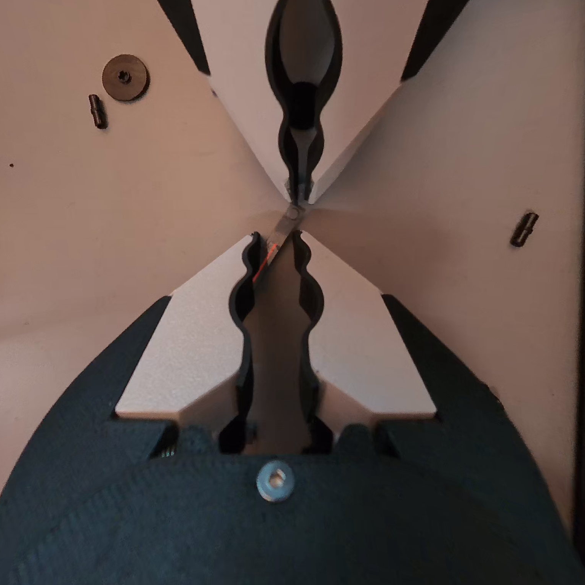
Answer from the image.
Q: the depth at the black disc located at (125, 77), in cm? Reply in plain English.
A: The black disc located at (125, 77) sits 14.5 centimeters from the camera.
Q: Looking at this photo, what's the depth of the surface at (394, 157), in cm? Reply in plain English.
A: From where the picture was taken, the surface at (394, 157) is about 14.9 centimeters away.
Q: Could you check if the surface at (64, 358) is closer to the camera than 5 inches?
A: No.
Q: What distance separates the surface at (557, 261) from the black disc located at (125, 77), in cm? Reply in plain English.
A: Between the surface at (557, 261) and the black disc located at (125, 77), the distance is 23.2 centimeters.
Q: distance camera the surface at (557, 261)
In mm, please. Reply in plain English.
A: The distance between the lens and the surface at (557, 261) is 151 millimeters.
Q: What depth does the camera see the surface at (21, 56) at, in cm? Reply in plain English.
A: Along the camera's viewing axis, the surface at (21, 56) is 14.6 centimeters out.
